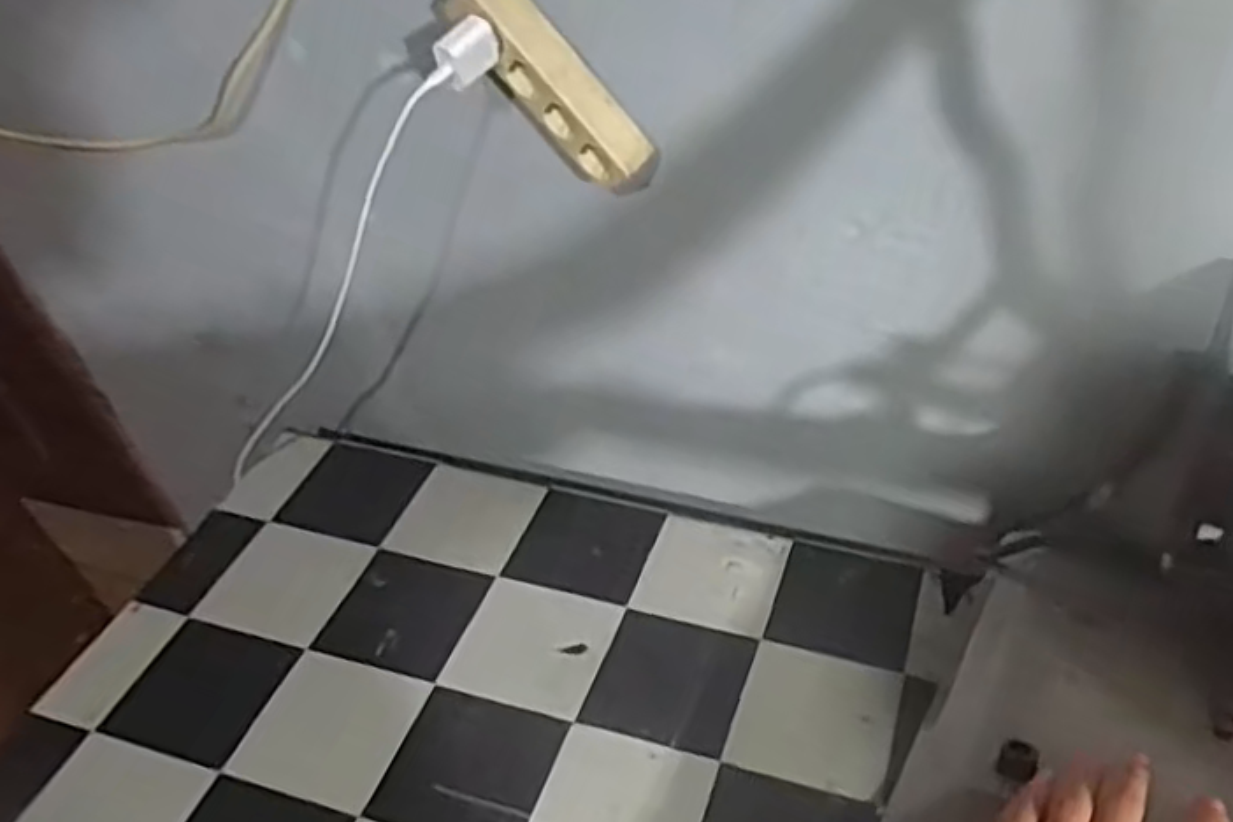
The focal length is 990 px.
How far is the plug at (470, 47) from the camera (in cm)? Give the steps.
Endpoints: (439, 70), (493, 28)
Actual size ≈ 5.5 cm
Apparent size = √((493 − 439)² + (70 − 28)²) = 68 px
Depth = focal length × actual size / apparent size = 990 × 5.5 / 68 = 80.1 cm
